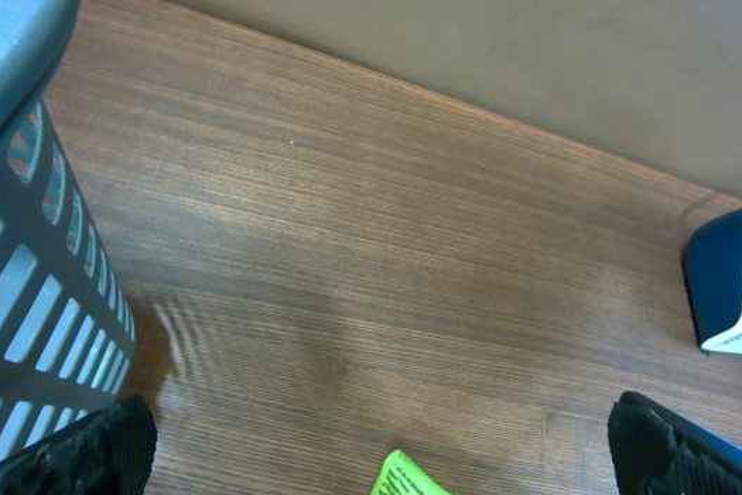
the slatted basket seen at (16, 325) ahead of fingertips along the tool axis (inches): 1.8
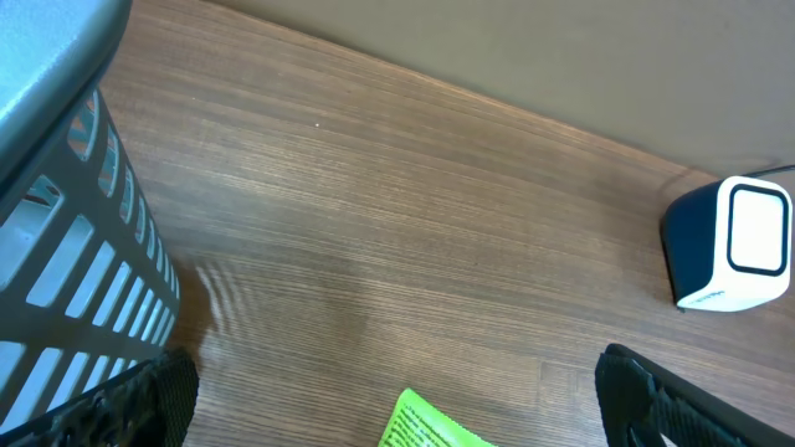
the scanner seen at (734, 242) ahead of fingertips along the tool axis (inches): 10.1
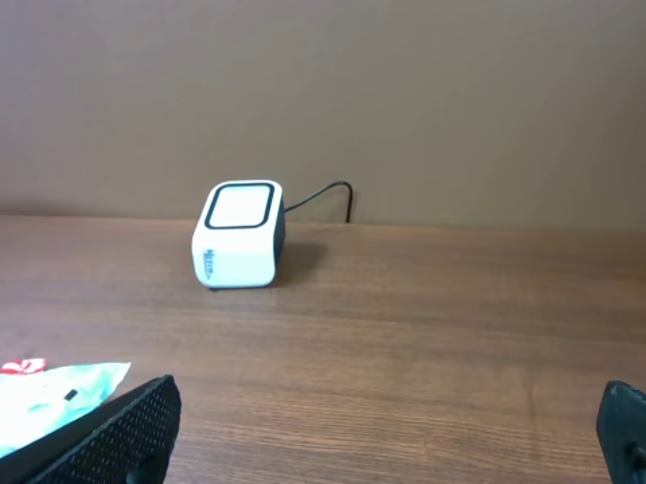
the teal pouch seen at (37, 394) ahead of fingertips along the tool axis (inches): 5.9
